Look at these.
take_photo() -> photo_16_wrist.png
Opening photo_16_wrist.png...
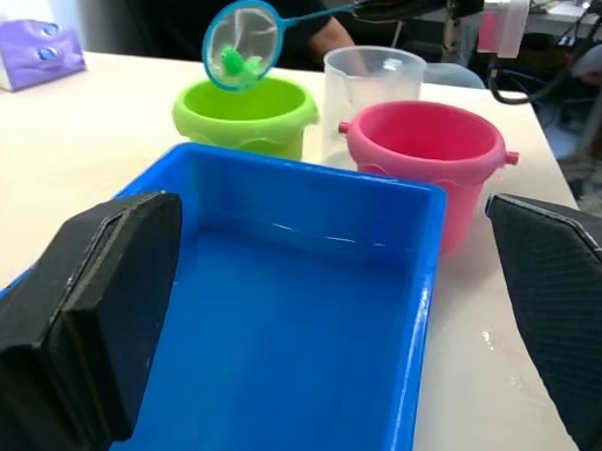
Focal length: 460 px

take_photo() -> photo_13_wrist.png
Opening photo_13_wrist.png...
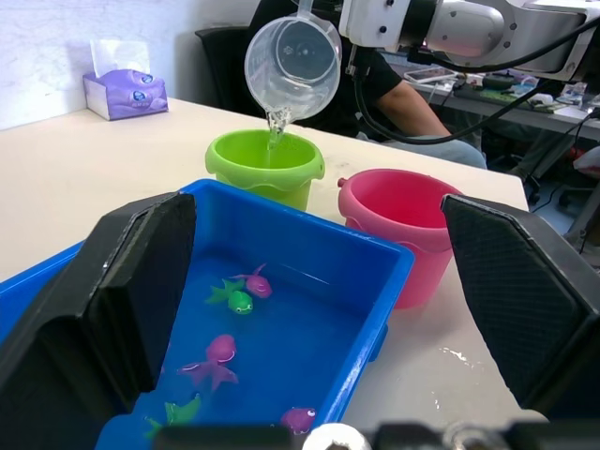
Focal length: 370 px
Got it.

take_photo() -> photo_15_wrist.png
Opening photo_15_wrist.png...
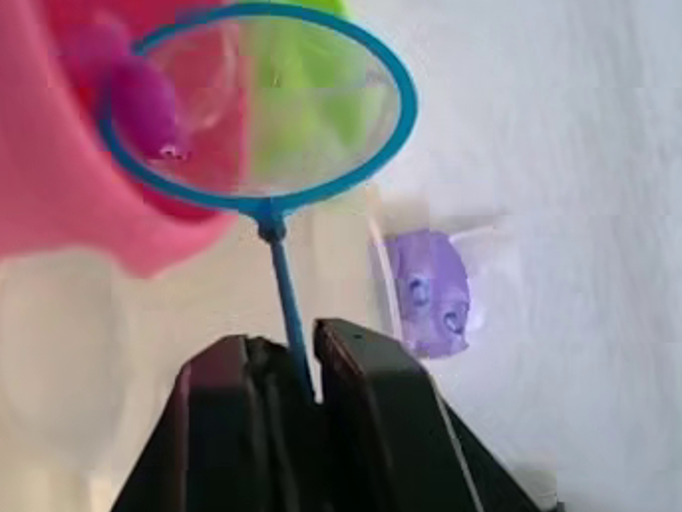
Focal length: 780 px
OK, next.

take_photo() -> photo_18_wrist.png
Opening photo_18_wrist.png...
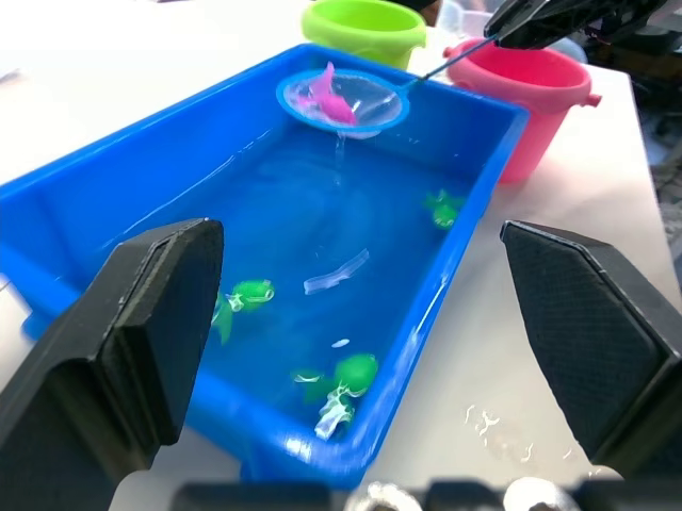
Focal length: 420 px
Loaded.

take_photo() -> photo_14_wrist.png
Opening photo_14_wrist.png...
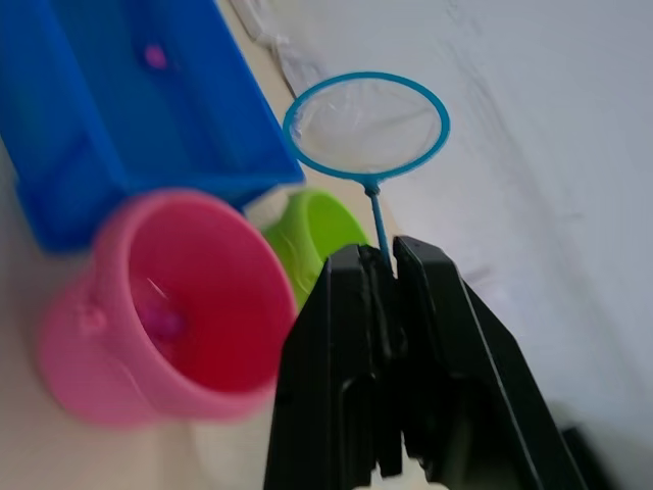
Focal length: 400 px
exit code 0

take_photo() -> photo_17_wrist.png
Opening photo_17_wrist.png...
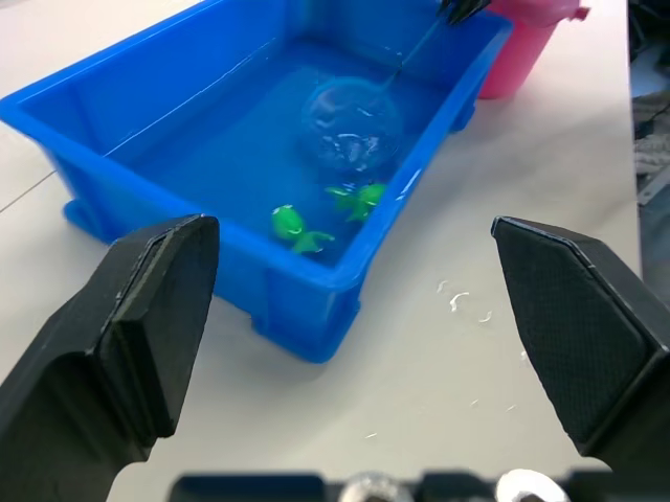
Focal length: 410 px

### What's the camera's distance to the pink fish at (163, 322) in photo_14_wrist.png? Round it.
0.24 m

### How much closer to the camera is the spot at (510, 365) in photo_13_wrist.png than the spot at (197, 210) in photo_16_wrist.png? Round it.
0.29 m

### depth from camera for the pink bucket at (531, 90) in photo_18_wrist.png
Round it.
0.30 m

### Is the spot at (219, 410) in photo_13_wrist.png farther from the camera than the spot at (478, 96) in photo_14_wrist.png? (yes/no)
no

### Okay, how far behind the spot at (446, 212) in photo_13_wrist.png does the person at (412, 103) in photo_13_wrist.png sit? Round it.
0.82 m

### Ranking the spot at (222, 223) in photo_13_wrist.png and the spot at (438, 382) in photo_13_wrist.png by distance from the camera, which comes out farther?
the spot at (222, 223) in photo_13_wrist.png

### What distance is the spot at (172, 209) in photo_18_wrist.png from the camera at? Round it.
0.28 m

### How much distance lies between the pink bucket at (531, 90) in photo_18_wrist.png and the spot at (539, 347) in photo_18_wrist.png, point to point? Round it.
0.27 m

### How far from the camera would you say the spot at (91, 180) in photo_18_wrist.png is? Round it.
0.21 m

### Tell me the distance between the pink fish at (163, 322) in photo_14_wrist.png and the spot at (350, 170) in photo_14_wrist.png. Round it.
0.15 m

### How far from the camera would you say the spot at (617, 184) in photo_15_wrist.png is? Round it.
0.76 m

